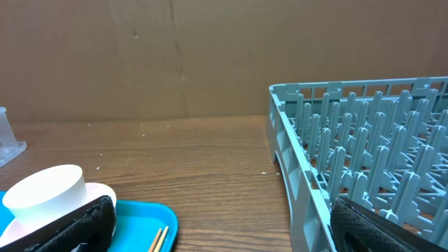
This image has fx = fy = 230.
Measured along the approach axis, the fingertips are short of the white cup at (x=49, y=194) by 12.6 cm.
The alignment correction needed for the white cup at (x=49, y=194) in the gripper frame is 19.7 cm to the left and 10.7 cm down.
